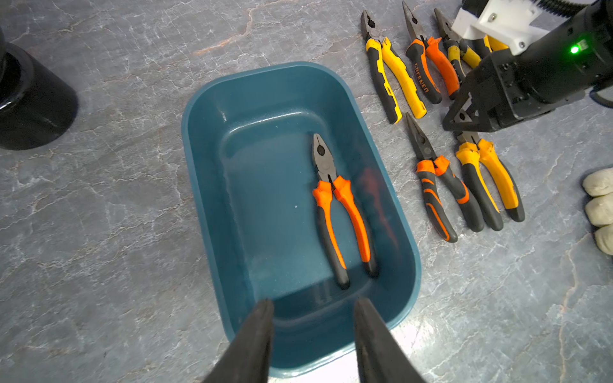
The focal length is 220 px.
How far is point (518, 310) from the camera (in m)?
0.25
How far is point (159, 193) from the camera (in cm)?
23.5
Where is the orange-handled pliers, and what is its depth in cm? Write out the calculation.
Pixel: (422, 47)
Opposite edges: (409, 58), (438, 45)
Apparent size = sqrt((438 - 409)^2 + (58 - 45)^2) = 32 px
Actual size ≈ 4.5 cm
Depth = focal length * actual size / apparent size = 220 * 4.5 / 32 = 30.9 cm
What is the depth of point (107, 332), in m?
0.20
